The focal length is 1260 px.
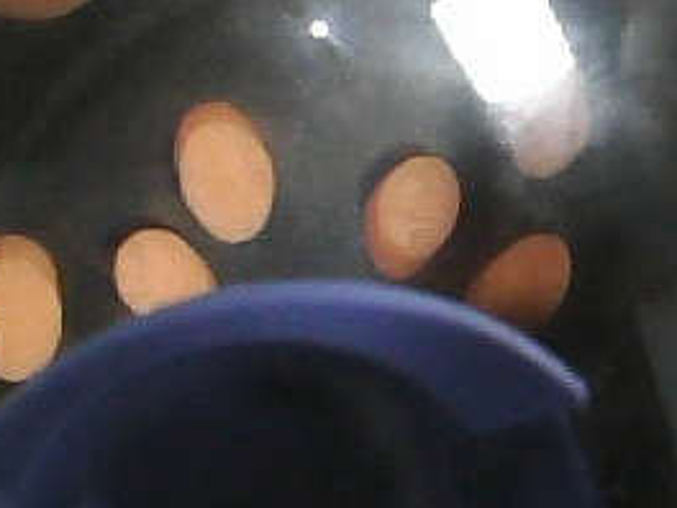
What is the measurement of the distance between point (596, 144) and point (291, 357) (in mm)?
145

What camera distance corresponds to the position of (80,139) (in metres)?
0.224

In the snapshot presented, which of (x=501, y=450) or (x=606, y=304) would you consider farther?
(x=606, y=304)

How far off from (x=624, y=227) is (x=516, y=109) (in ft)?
0.094

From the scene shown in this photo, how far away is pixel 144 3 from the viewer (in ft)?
0.722

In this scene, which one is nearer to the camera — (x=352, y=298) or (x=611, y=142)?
(x=352, y=298)

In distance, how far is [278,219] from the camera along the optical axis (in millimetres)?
235

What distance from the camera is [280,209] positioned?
23.5 cm

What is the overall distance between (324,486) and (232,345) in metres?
0.015

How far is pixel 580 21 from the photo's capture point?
22.9 centimetres

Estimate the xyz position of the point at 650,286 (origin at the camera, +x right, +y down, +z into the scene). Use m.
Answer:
(0.055, 0.005, 0.229)

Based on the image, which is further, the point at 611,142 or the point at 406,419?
the point at 611,142

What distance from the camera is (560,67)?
0.765ft

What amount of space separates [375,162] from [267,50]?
29 millimetres

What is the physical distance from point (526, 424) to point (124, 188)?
13.9cm

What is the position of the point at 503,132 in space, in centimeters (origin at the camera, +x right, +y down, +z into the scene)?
(3.1, -2.3, 23.6)

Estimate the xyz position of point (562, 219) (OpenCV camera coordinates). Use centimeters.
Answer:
(4.2, -0.7, 23.9)

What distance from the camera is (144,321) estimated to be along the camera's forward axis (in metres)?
0.097

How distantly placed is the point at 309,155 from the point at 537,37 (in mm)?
47

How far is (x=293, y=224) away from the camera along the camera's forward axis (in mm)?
236

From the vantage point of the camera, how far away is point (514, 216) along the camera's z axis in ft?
0.792
